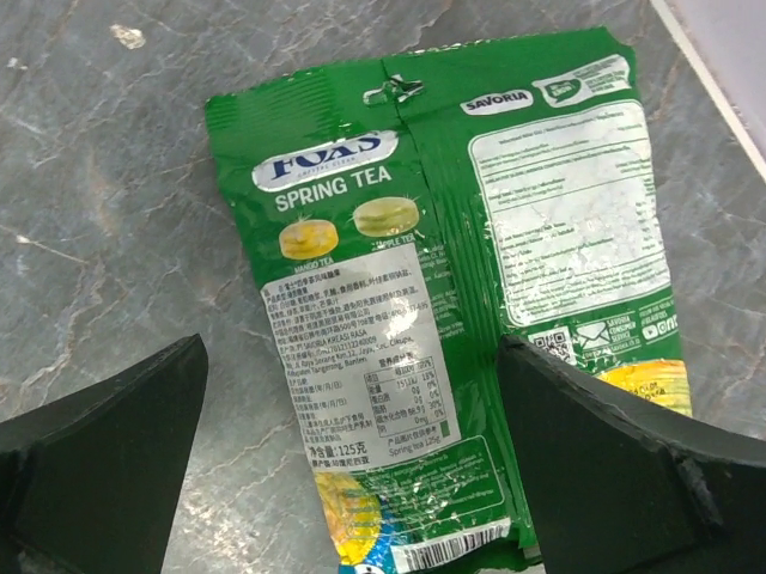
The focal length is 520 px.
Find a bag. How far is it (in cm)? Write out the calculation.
Position in the image: (437, 178)
Opposite edges: (276, 342), (668, 273)
Apparent size = √((668 - 276)² + (342 - 273)²) = 398 px
Actual size ≈ 12.0 cm
Depth = focal length × actual size / apparent size = 520 × 12.0 / 398 = 15.7 cm
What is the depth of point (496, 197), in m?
0.15
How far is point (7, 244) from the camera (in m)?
0.16
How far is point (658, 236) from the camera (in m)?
0.15
